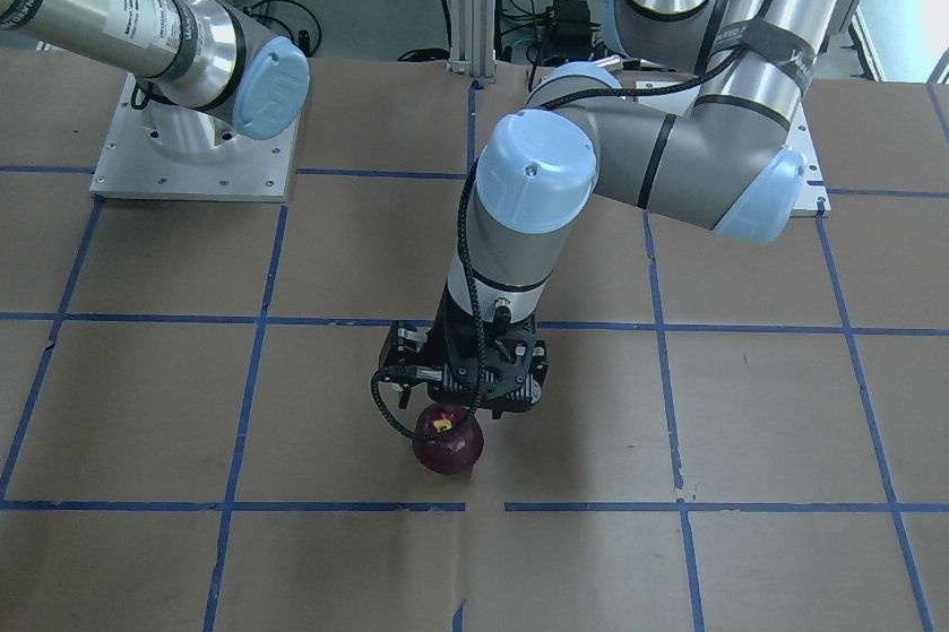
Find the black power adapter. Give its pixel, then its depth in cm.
(564, 27), 223.1 cm
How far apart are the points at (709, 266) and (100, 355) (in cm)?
76.1
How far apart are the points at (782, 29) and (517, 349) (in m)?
0.305
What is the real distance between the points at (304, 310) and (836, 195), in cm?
74.1
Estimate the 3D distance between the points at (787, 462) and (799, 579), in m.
0.136
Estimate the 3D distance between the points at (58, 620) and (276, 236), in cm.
51.6
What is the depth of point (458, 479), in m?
0.865
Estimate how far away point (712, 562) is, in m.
0.834
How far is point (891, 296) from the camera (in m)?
1.026
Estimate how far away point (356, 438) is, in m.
0.890
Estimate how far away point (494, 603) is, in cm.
80.3
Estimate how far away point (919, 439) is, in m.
0.921
